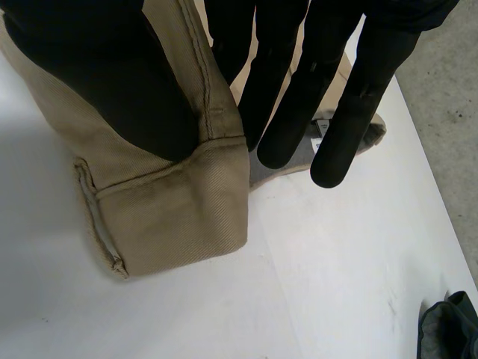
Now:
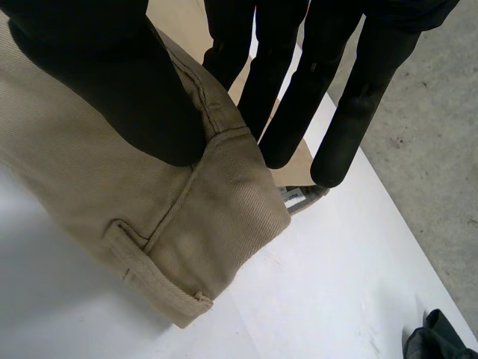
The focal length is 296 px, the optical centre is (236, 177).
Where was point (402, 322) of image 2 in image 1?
[422, 295]
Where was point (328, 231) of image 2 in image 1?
[365, 189]
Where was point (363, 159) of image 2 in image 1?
[411, 130]
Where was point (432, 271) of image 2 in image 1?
[461, 257]
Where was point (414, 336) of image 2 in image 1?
[434, 308]
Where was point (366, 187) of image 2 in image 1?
[410, 158]
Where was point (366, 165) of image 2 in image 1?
[413, 137]
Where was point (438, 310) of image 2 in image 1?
[463, 292]
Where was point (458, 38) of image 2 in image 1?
out of view
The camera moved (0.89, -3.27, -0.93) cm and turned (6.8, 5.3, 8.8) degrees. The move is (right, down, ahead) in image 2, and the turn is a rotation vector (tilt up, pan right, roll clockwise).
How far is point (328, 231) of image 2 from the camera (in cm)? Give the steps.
In image 1: (365, 189)
Lens distortion: small
Corrected for the turn = (365, 189) rotated by (-6.8, -5.3, -8.8) degrees = (337, 206)
Parallax in y = 206 - 231 = -25 px
Pixels from centre = 206 - 177 = 29 px
Depth = (focal length * move down - pixels from centre * move ahead) / parallax = (296 * (-3.27) - 29 * (-0.93)) / (-25) = (-967.92 - (-26.97)) / (-25) = -940.95 / (-25) = 37.6 cm
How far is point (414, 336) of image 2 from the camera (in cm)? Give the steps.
In image 1: (434, 308)
Lens distortion: small
Corrected for the turn = (434, 308) rotated by (-6.8, -5.3, -8.8) degrees = (426, 312)
Parallax in y = 312 - 336 = -24 px
Pixels from centre = 312 - 177 = 135 px
Depth = (focal length * move down - pixels from centre * move ahead) / parallax = (296 * (-3.27) - 135 * (-0.93)) / (-24) = (-967.92 - (-125.55)) / (-24) = -842.37 / (-24) = 35.1 cm
